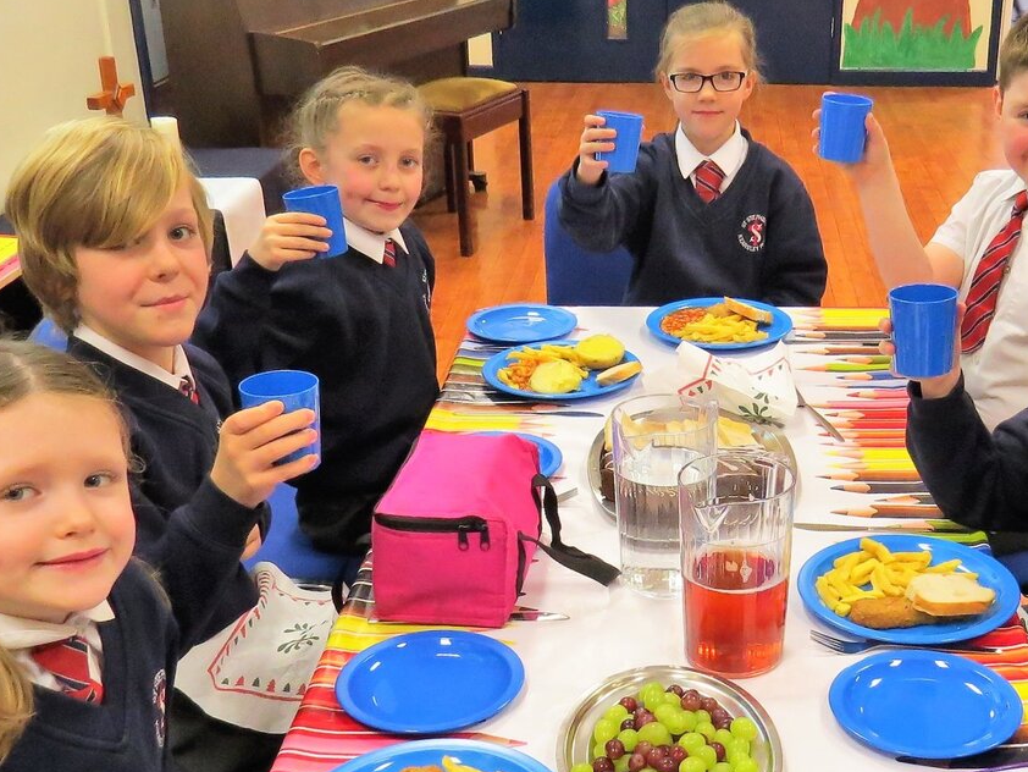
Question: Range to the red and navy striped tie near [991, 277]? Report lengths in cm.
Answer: about 217.2cm

